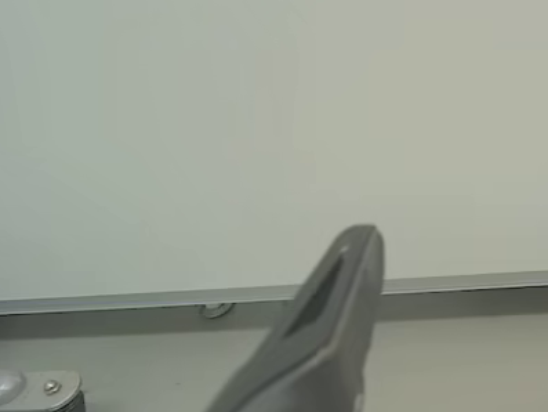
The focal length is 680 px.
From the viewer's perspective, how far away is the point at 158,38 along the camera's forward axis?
1.989 feet

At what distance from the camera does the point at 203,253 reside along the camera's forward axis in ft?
2.421

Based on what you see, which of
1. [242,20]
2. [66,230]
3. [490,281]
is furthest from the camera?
[66,230]

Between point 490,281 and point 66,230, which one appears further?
point 66,230

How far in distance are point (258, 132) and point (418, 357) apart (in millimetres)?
282

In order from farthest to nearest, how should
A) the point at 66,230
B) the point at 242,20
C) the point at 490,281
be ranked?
the point at 66,230, the point at 490,281, the point at 242,20

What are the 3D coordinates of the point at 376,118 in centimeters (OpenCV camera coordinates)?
(8.6, -7.5, 59.0)

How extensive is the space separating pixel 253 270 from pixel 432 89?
281 millimetres

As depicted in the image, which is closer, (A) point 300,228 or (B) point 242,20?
(B) point 242,20

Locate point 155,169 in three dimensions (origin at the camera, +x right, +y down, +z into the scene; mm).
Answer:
(-104, -34, 688)

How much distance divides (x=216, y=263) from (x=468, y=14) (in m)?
0.370

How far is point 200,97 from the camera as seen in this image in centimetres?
62.7

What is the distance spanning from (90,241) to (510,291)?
439 millimetres

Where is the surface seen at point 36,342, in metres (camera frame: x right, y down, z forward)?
(-0.266, 0.159, 0.914)

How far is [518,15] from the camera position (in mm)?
499

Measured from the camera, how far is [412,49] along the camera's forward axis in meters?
0.543

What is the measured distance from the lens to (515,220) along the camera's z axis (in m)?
0.608

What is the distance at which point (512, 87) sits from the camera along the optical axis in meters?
0.534

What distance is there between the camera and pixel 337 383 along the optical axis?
8.9 cm

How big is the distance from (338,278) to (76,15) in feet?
1.851

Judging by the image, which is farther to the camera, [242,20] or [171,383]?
[171,383]

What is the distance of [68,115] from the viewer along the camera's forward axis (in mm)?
678

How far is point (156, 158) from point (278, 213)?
119 mm
